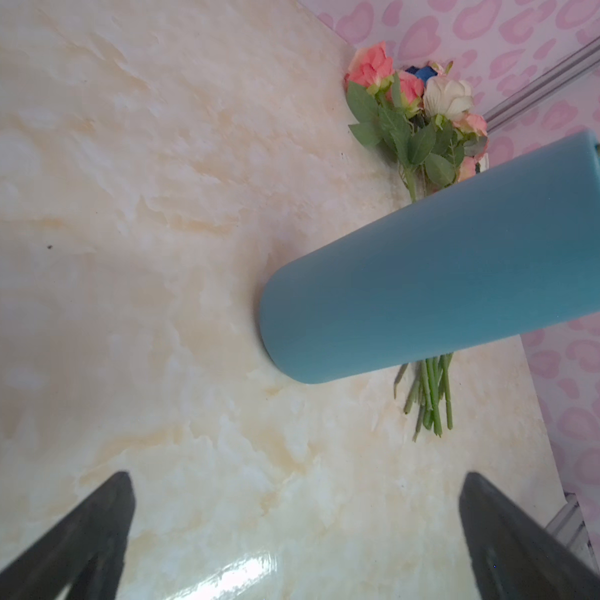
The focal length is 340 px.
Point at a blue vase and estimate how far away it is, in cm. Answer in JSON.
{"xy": [511, 255], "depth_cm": 14.4}
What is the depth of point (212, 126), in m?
0.300
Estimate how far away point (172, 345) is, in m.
0.226
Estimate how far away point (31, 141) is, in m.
0.205
